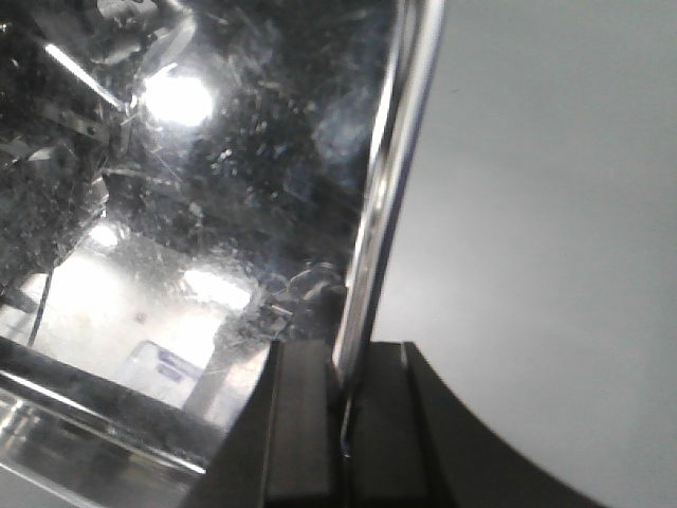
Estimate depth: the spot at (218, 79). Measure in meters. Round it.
about 0.19 m

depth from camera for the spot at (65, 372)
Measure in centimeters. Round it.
about 22 cm

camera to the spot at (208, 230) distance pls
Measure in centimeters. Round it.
about 21 cm

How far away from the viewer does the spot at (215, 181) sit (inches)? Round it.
about 8 in

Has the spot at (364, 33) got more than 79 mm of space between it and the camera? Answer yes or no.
yes

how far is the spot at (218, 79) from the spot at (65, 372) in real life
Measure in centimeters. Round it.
about 14 cm

